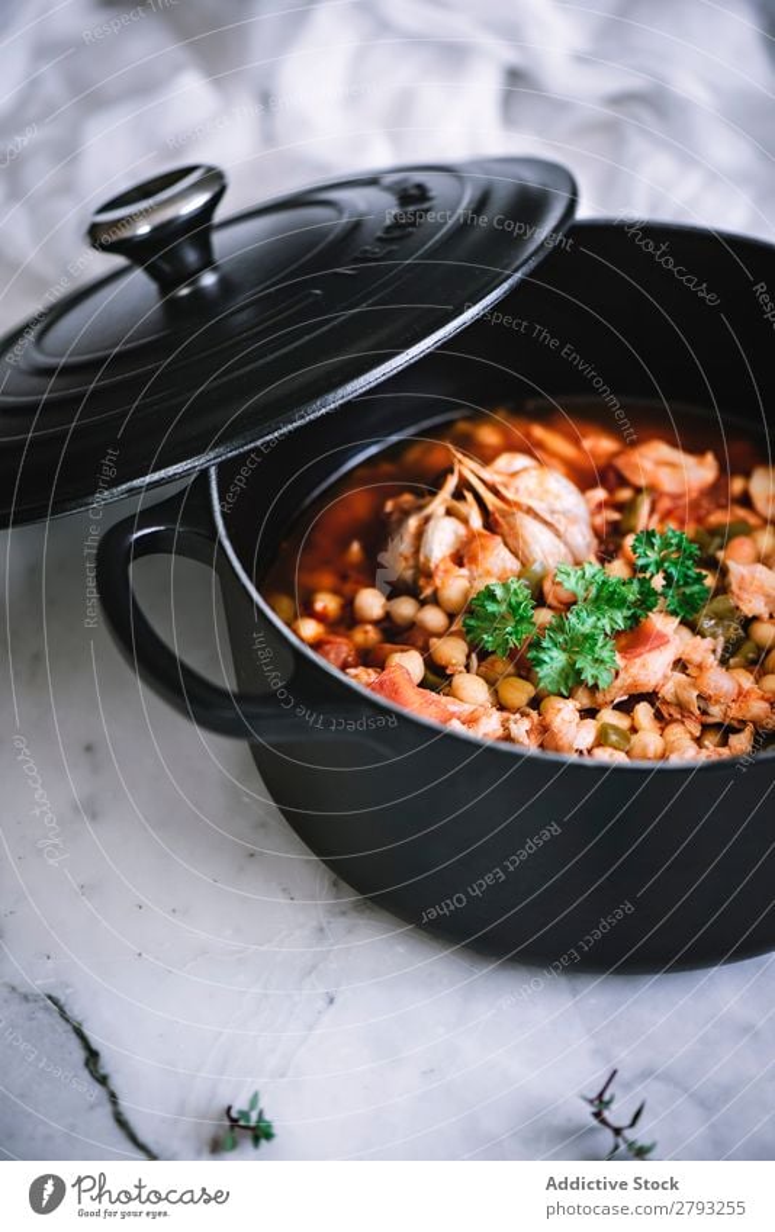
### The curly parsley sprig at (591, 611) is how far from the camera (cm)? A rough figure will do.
Depth: 68 cm.

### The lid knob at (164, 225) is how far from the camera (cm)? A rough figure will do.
Depth: 65 cm.

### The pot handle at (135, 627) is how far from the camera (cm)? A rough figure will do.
Depth: 61 cm.

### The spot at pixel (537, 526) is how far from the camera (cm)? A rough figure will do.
Depth: 73 cm.

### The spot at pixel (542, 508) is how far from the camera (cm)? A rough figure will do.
Depth: 74 cm.

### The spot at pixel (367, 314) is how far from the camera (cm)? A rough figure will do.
Depth: 66 cm.

